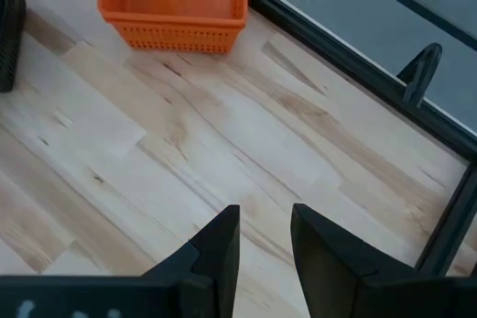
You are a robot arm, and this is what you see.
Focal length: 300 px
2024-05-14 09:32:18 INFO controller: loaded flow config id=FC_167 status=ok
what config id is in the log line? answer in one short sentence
the config id is FC_167.
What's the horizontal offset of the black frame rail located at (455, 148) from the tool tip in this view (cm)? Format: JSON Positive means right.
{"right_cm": 26.0}
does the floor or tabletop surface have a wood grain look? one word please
yes
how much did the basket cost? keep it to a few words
can't tell from the photo
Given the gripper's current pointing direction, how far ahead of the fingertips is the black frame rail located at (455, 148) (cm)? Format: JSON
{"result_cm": 25.7}
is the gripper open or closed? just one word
open
